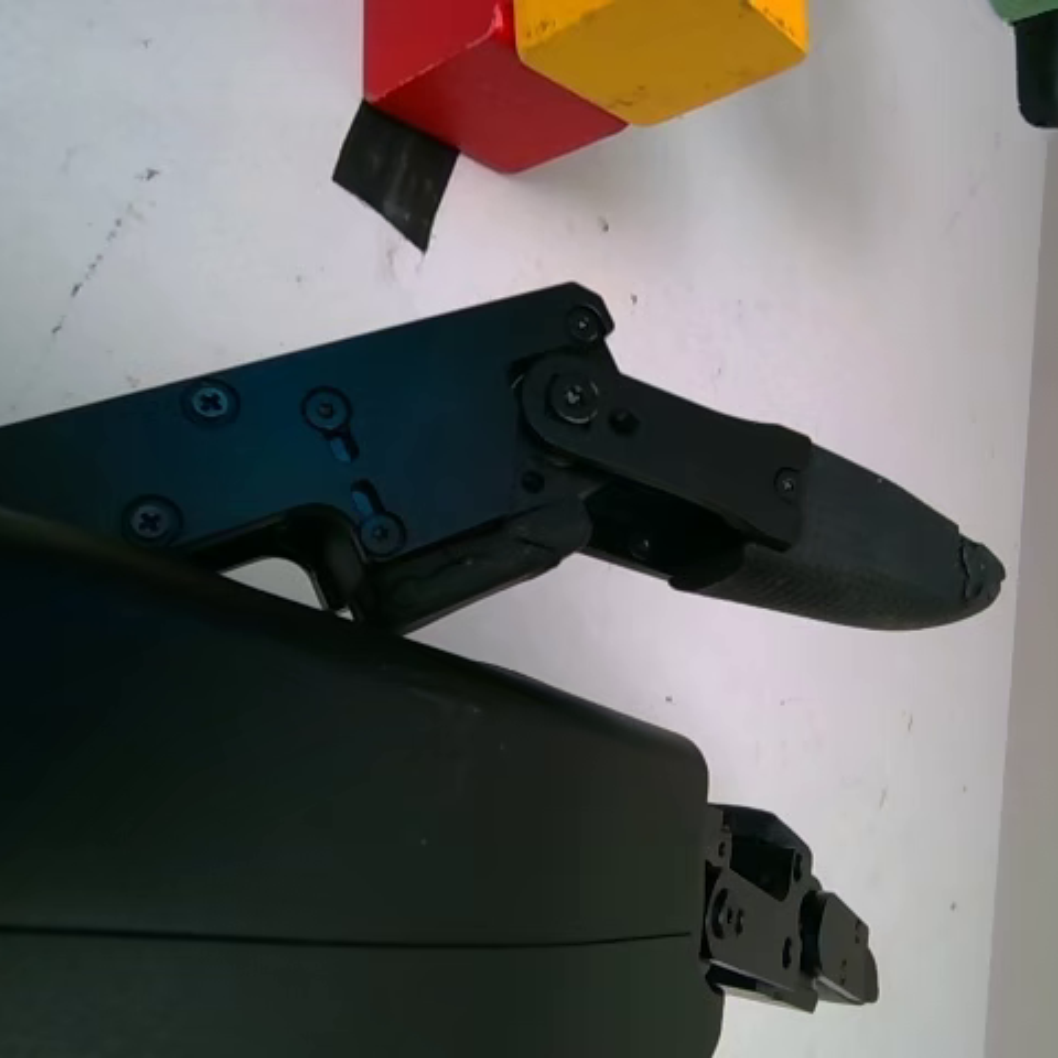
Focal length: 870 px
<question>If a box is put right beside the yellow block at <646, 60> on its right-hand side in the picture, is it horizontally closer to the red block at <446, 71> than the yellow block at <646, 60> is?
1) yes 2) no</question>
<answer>2</answer>
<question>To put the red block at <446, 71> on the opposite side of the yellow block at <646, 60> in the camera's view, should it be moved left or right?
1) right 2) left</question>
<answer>1</answer>
